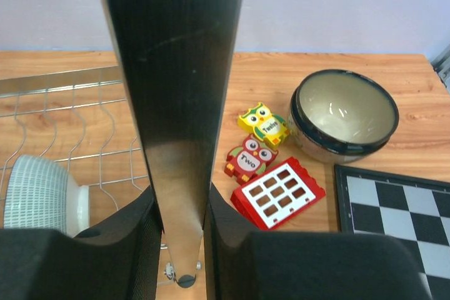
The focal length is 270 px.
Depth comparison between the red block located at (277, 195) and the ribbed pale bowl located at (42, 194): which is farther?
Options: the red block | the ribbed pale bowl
the red block
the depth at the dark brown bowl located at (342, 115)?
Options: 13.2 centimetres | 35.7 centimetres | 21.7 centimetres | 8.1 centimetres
35.7 centimetres
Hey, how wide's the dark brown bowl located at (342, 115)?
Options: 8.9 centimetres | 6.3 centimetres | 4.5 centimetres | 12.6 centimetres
12.6 centimetres
